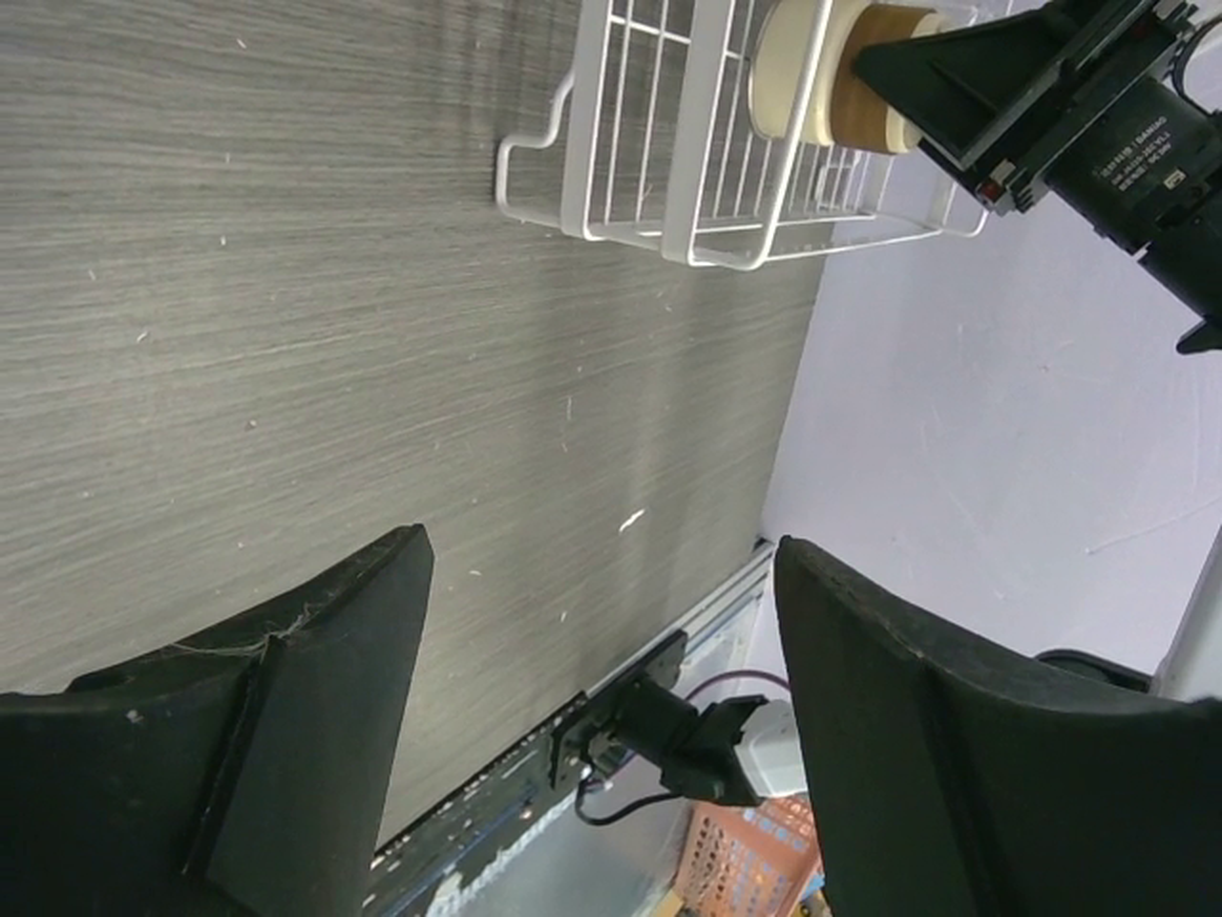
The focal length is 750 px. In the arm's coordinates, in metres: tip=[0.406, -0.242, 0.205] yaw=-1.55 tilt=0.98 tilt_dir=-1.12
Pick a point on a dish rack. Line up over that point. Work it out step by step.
Dish rack: at (652, 115)
Going straight down, the gripper lands at: (145, 333)
Gap right in the picture ≈ 0.287 m
Gap up in the picture ≈ 0.047 m
Picture right, in the arm's axes = (cos(yaw), sin(yaw)) = (cos(-1.55), sin(-1.55)) = (0.021, -1.000)
Picture up, in the arm's axes = (-sin(yaw), cos(yaw)) = (1.000, 0.021)
Move = gap right × picture right + gap up × picture up = 0.287 × (0.021, -1.000) + 0.047 × (1.000, 0.021) = (0.053, -0.286) m
Goal = tip + move = (0.406, -0.242) + (0.053, -0.286) = (0.459, -0.528) m
Length of the move = √(0.053² + (-0.286)²) = 0.291 m
Lined up before moving (within 0.02 m)? 0.291 ≥ 0.02, so no
